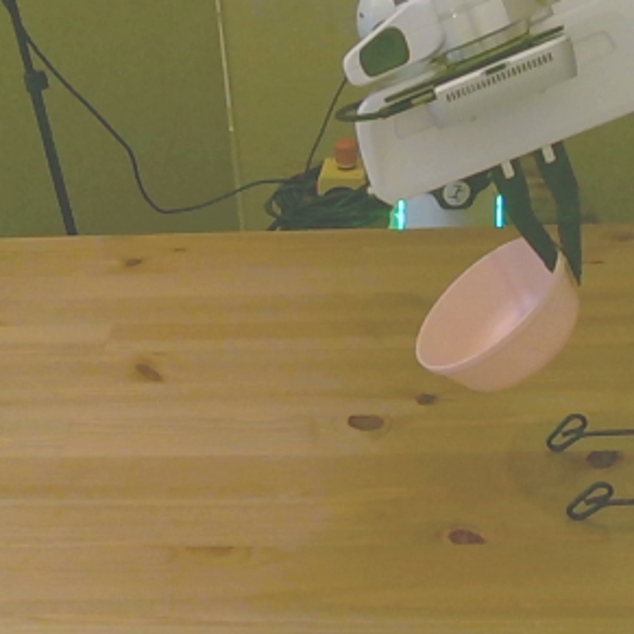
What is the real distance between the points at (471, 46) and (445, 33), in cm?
2.0
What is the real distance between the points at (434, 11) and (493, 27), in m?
0.035
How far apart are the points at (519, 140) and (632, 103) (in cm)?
7.1
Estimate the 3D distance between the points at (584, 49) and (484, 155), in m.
0.087
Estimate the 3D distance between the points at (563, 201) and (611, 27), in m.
0.110
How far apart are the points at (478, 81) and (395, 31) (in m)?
0.063
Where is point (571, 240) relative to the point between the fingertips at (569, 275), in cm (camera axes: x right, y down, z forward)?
-0.4, -2.3, -1.9
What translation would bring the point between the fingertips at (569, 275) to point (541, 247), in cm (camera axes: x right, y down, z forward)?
-2.3, -1.9, -1.5
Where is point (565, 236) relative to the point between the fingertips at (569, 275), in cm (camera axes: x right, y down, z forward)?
-0.8, -2.5, -2.0
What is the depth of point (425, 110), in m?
0.550
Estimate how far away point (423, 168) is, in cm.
56.0
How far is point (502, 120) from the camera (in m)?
0.543
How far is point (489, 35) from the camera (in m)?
0.503
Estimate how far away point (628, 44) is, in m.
0.518
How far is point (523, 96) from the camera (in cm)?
53.7
